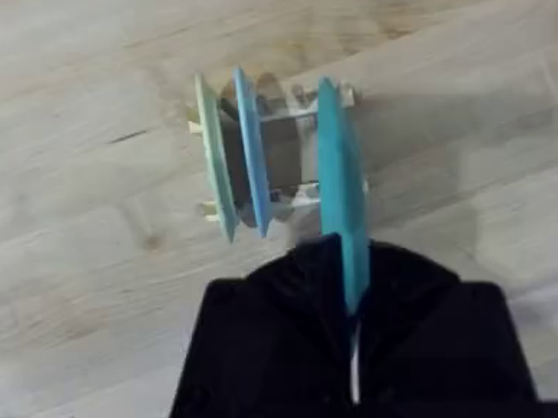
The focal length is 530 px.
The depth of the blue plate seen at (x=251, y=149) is 11.9in.
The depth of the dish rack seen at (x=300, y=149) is 16.3in.
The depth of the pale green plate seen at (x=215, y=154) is 12.0in.
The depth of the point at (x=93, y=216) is 17.3in.
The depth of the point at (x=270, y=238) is 16.6in.
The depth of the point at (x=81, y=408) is 17.6in.
